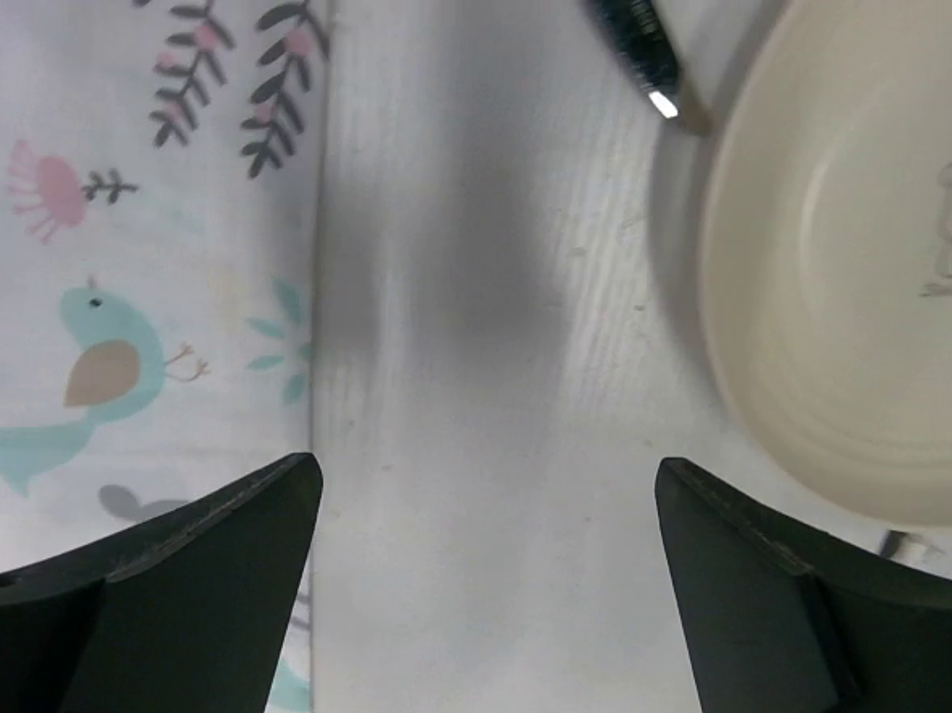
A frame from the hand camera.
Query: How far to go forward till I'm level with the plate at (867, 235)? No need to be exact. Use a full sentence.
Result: Along the tool axis, the plate sits beyond the tool tip by 8 centimetres.
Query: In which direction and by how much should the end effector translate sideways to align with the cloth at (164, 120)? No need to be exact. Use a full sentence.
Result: Lining my fingers up with the cloth takes a sideways move of 8 centimetres to the left.
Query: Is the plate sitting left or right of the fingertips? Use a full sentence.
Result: Compared with the jaws, the plate is off to the right.
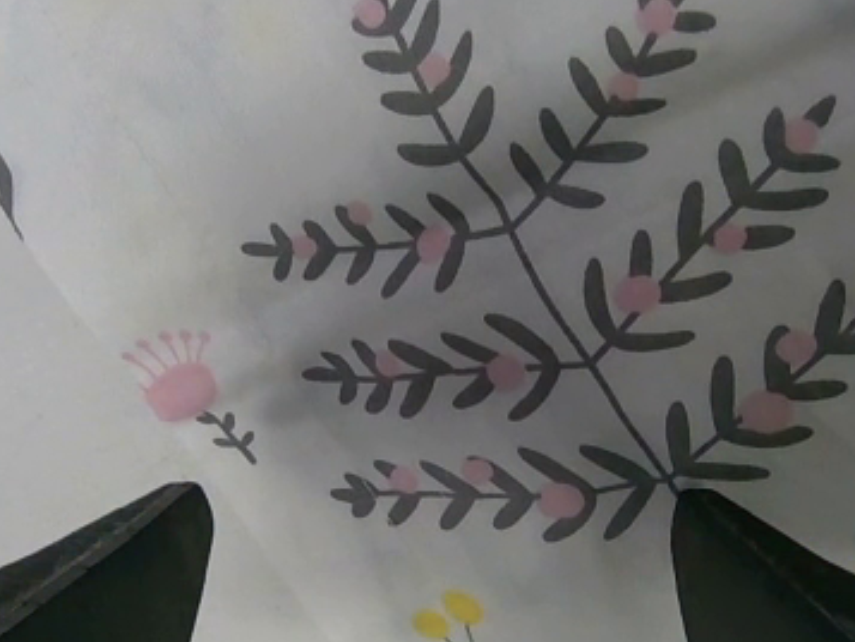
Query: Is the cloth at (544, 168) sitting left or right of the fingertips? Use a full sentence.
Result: Compared with the jaws, the cloth at (544, 168) is off to the right.
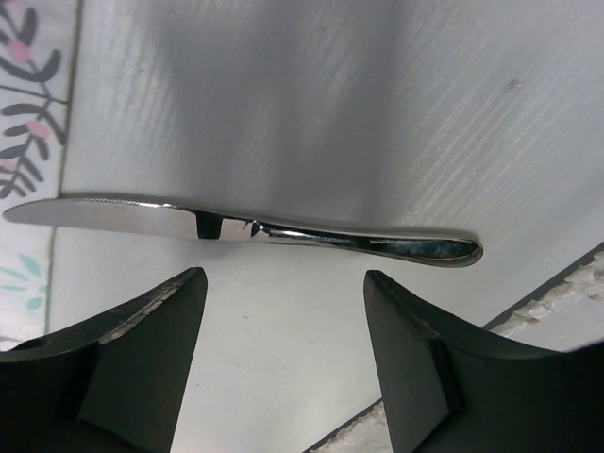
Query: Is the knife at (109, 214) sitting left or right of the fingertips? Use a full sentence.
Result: Compared with the jaws, the knife is off to the left.
